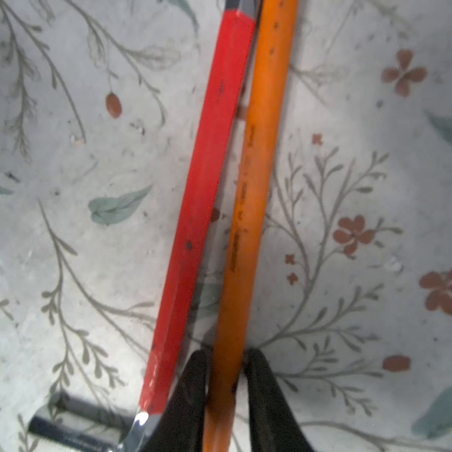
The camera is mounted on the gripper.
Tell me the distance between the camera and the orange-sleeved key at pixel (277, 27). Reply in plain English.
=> The depth of the orange-sleeved key is 74mm.
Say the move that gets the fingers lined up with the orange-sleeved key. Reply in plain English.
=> Getting the TCP in line with the orange-sleeved key takes 16mm to the right and 102mm up.
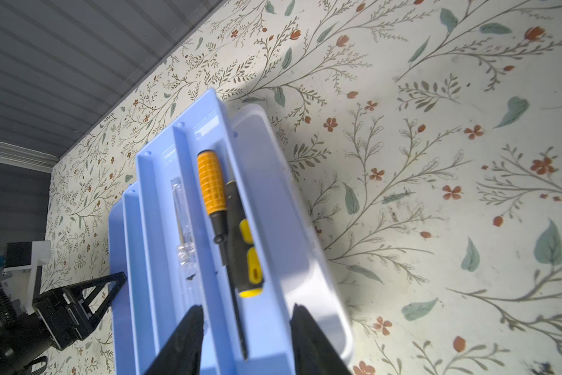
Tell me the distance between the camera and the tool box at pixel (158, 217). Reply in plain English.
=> The depth of the tool box is 297mm.
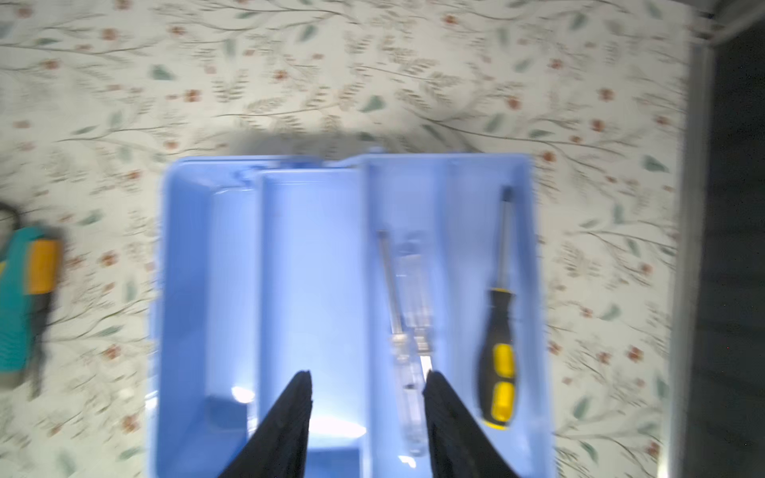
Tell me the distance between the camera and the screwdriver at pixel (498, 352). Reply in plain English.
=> The depth of the screwdriver at pixel (498, 352) is 180mm.
